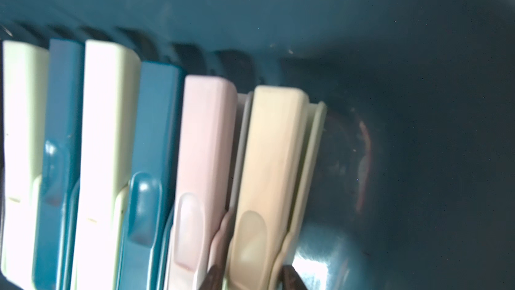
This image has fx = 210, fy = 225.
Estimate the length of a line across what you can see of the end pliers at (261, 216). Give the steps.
Physical size ≈ 3.3 cm
Opposite edges: (235, 213), (301, 223)
Size in pixels = √((301 - 235)² + (223 - 213)²) = 67 px
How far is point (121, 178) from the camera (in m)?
0.11
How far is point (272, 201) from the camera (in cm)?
8.6
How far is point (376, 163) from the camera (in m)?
0.11
